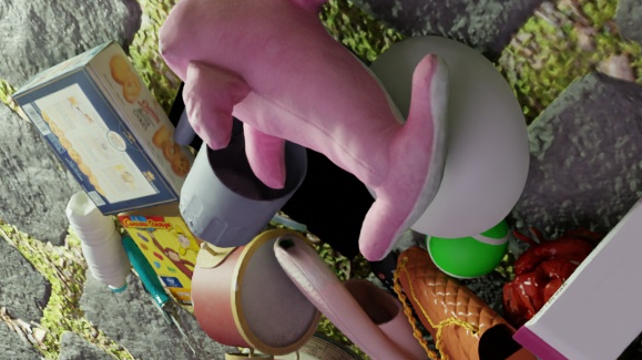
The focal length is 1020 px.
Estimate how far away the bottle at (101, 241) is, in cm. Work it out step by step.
Edges: (78, 191), (121, 290)
Physical size parallel to the image plane ≈ 11.7 cm
Apparent size = √((121 − 78)² + (290 − 191)²) = 108 px
Distance = focal length × physical size ÷ apparent size = 1020 × 11.7 ÷ 108 = 110.5 cm
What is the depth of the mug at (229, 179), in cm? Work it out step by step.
Edges: (242, 123), (191, 232)
Physical size parallel to the image plane ≈ 10.0 cm
Apparent size = √((242 − 191)² + (232 − 123)²) = 120 px
Distance = focal length × physical size ÷ apparent size = 1020 × 10.0 ÷ 120 = 85.0 cm
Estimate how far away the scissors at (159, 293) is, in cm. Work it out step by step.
Edges: (121, 238), (188, 336)
Physical size parallel to the image plane ≈ 12.8 cm
Apparent size = √((188 − 121)² + (336 − 238)²) = 119 px
Distance = focal length × physical size ÷ apparent size = 1020 × 12.8 ÷ 119 = 109.7 cm
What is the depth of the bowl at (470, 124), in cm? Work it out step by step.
Edges: (429, 36), (477, 235)
Physical size parallel to the image plane ≈ 14.6 cm
Apparent size = √((477 − 429)² + (235 − 36)²) = 205 px
Distance = focal length × physical size ÷ apparent size = 1020 × 14.6 ÷ 205 = 72.6 cm
